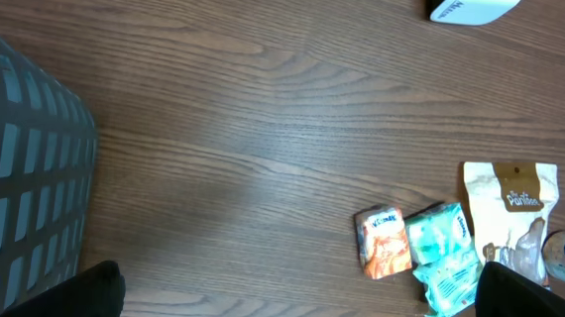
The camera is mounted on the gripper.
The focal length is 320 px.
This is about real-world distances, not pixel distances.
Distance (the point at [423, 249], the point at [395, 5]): 295 millimetres
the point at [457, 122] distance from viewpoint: 411 millimetres
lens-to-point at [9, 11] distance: 315 millimetres
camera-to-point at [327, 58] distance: 377 millimetres
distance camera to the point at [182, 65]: 346 millimetres
